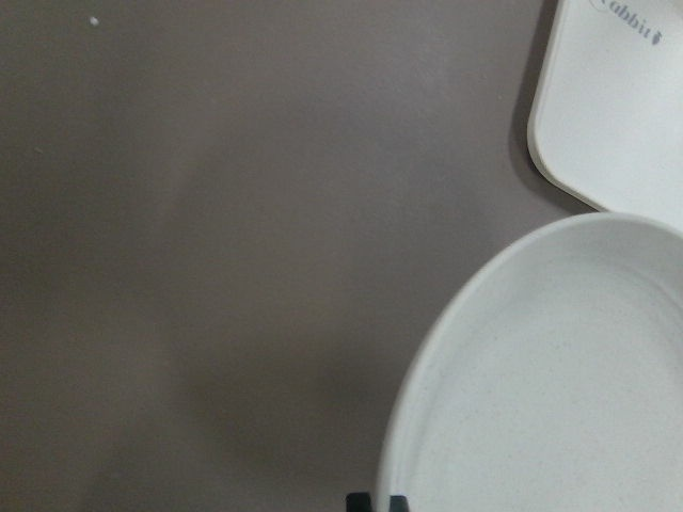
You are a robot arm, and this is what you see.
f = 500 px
The depth at pixel (445, 469) is 169 mm.
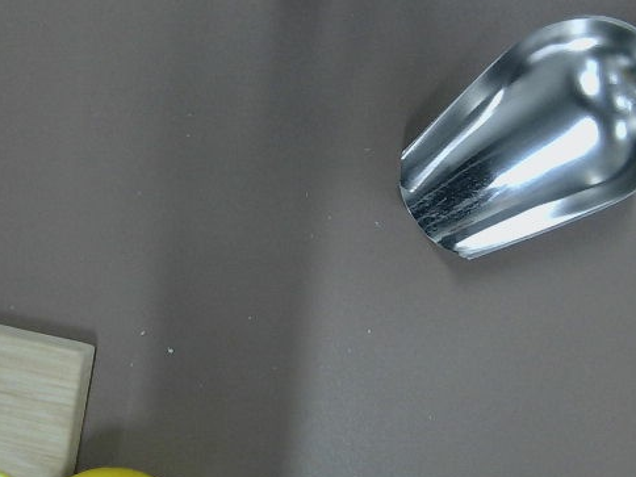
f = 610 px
The depth at pixel (553, 439) is 345 mm.
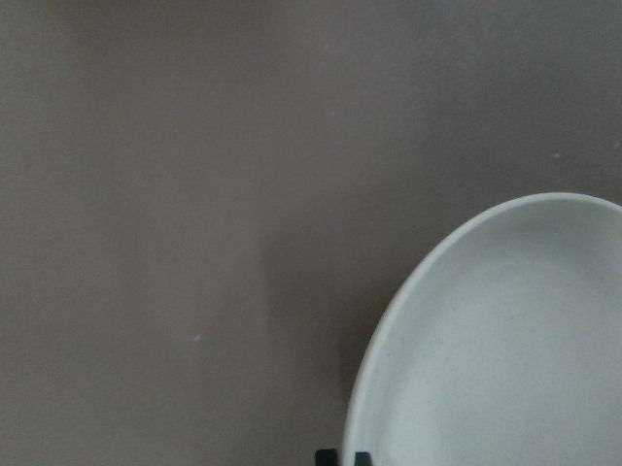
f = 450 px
The depth at pixel (279, 17) is 192 mm.
